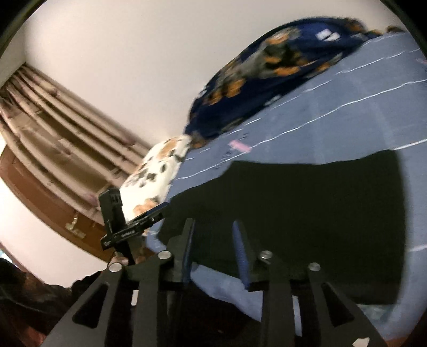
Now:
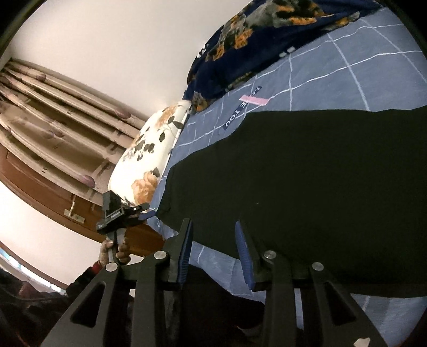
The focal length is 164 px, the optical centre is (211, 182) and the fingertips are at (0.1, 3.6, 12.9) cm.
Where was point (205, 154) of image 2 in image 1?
[200, 190]
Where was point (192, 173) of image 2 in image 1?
[188, 206]
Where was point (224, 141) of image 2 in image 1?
[215, 181]
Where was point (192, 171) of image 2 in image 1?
[188, 204]
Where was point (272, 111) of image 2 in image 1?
[251, 162]
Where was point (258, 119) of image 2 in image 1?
[240, 167]
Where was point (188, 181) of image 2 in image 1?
[184, 212]
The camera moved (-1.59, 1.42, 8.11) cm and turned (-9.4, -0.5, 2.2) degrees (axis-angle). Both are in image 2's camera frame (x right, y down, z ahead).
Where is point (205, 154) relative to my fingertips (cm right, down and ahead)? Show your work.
Match in image 1: (200, 190)
Lens distortion: too large to triangulate
Depth ≈ 34.4 cm
Right of the camera = (x − centre x) × depth ÷ focal length = (205 − 211) × 34.4 ÷ 164 = -1.3 cm
Down from the camera = (y − centre y) × depth ÷ focal length = (154 − 182) × 34.4 ÷ 164 = -5.9 cm
Offset = (right, down, depth) − fingertips = (-1.3, -5.9, 34.4) − (0.1, 3.6, 12.9) = (-1.4, -9.5, 21.5) cm
Between the fingers? no
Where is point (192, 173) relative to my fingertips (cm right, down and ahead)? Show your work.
Match in image 1: (188, 206)
Lens distortion: small
With the camera's turn undone = (188, 206) rotated by (9.4, 0.5, -2.2) degrees = (190, 180)
Parallax in y = 180 − 173 = 7 px, too small to triangulate
Depth ≈ 35.6 cm
Right of the camera = (x − centre x) × depth ÷ focal length = (192 − 211) × 35.6 ÷ 164 = -4.1 cm
Down from the camera = (y − centre y) × depth ÷ focal length = (173 − 182) × 35.6 ÷ 164 = -2.0 cm
Offset = (right, down, depth) − fingertips = (-4.1, -2.0, 35.6) − (0.1, 3.6, 12.9) = (-4.2, -5.6, 22.7) cm
Between the fingers? no
